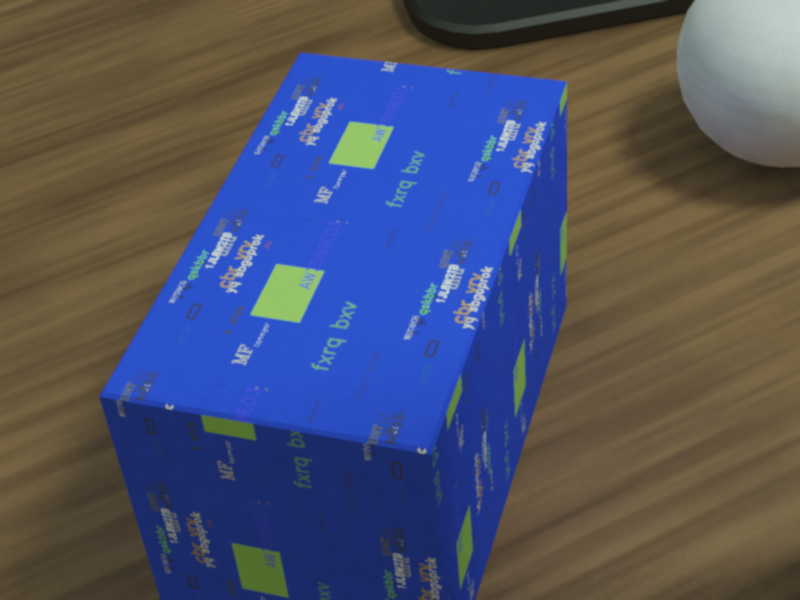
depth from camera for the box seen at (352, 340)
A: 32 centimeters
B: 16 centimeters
A
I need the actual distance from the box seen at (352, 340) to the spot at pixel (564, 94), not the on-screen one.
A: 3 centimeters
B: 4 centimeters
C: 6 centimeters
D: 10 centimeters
D
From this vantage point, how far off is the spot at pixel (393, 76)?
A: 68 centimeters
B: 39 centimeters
B
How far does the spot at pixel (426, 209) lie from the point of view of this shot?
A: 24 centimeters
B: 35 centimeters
B
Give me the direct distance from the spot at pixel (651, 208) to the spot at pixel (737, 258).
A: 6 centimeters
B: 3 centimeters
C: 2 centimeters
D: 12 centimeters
B
